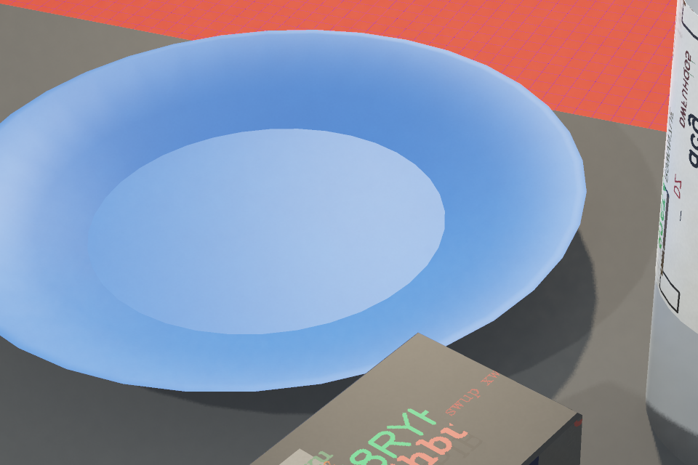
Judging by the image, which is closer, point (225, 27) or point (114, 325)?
point (114, 325)

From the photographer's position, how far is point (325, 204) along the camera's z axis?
0.448m

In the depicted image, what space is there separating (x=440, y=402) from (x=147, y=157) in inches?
7.32

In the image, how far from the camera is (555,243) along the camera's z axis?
0.401 metres

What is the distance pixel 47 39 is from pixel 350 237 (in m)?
0.181

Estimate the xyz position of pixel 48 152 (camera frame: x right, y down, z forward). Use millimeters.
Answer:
(-93, -25, 464)

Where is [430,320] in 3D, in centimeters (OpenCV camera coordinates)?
(2.1, 2.3, 38.3)

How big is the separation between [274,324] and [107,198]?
84 mm

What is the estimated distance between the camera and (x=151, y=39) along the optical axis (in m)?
0.550

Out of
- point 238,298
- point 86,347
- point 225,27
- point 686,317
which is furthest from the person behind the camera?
point 225,27

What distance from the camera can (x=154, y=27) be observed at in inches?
93.74

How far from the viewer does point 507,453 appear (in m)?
0.306

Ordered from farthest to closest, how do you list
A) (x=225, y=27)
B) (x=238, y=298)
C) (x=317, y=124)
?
(x=225, y=27)
(x=317, y=124)
(x=238, y=298)

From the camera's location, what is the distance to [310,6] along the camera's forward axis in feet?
7.916

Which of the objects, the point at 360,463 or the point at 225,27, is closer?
the point at 360,463

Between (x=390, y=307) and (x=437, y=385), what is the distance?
7.8cm

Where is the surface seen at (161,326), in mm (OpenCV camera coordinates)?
(-51, 25, 402)

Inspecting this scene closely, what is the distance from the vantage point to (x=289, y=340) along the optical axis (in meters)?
0.391

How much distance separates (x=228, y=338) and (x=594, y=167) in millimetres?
137

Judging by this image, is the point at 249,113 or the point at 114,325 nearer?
the point at 114,325

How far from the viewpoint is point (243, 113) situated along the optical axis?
0.489 metres

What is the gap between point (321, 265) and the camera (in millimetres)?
423

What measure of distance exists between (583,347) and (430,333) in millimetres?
46
